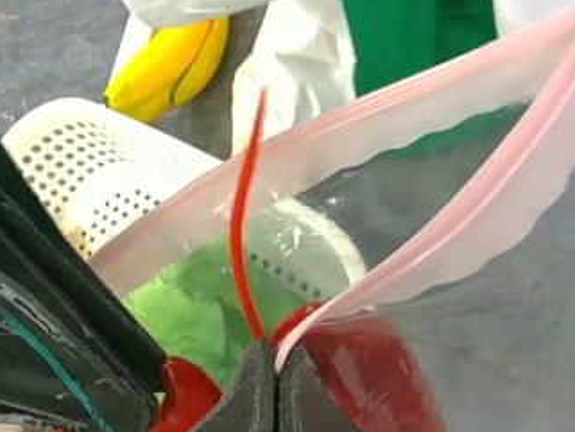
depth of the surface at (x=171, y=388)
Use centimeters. Approximately 16.2 cm.
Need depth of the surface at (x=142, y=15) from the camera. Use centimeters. Somewhere near 29.8 cm.
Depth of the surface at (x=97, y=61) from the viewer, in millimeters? I'd estimate 665 mm.
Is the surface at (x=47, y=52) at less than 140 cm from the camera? yes
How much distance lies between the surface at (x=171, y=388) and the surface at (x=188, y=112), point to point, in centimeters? Around 45.1 cm.
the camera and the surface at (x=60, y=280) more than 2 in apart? yes
